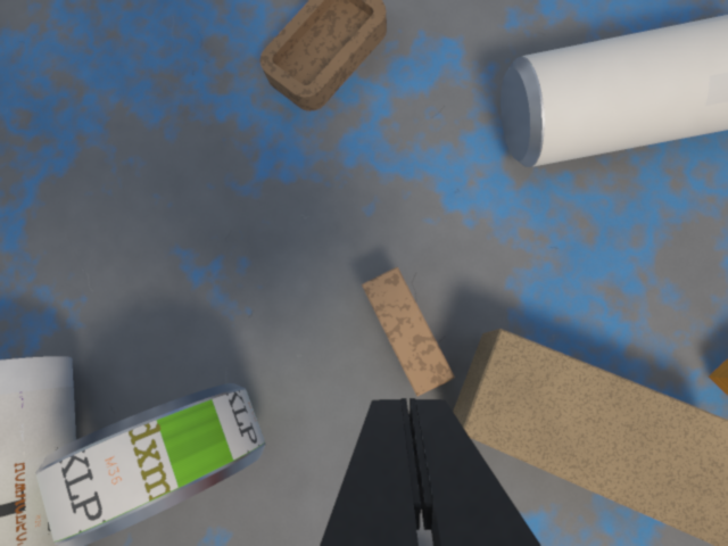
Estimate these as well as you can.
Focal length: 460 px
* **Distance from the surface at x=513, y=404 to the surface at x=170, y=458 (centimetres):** 13.4
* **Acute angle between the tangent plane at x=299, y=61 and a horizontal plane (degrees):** 0
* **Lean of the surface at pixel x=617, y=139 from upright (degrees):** 15
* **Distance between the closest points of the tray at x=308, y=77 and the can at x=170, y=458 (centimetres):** 15.7
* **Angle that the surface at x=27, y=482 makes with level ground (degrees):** 59
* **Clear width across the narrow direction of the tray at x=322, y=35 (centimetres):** 2.8
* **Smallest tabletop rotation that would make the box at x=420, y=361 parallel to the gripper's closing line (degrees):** 64
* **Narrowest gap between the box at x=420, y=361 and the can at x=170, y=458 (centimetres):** 7.0
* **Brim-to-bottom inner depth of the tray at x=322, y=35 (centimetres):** 0.8
